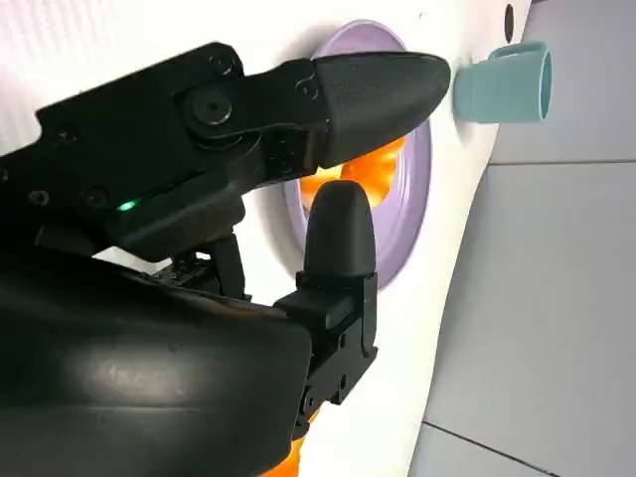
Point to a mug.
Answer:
[507,85]

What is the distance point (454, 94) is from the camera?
1.178 ft

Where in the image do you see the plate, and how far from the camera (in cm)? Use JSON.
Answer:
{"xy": [418, 179], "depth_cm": 29.5}

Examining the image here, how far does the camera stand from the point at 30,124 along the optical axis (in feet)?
0.390

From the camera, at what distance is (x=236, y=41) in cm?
16.7
